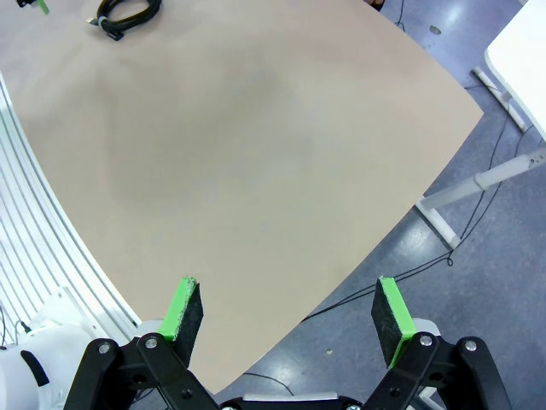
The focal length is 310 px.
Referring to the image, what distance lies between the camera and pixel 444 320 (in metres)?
1.22

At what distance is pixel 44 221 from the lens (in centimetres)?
51.2

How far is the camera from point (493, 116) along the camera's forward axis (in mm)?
1407

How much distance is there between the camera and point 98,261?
36.3 centimetres

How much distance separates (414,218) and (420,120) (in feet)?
3.21

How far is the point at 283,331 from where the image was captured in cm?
35.7

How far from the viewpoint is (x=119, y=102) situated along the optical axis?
1.324ft

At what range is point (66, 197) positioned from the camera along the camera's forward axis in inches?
14.80

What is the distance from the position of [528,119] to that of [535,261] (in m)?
0.86

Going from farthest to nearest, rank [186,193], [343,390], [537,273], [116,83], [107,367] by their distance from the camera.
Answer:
[537,273], [343,390], [116,83], [186,193], [107,367]

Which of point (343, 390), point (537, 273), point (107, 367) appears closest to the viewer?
point (107, 367)

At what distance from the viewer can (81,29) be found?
1.416 ft

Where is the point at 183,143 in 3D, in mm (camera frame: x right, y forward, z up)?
(-120, 395, 88)

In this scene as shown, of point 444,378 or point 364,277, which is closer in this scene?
point 444,378

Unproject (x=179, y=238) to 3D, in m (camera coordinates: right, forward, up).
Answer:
(-0.117, 0.373, -0.035)

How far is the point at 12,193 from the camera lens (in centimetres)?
52.0

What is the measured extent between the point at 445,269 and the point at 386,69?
3.727 feet

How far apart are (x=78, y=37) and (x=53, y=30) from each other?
0.09m

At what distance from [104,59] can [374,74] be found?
1.427 feet

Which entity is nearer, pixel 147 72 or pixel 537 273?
pixel 147 72

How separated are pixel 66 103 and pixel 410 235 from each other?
4.303ft

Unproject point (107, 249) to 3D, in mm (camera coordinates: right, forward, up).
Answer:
(-220, 366, -51)
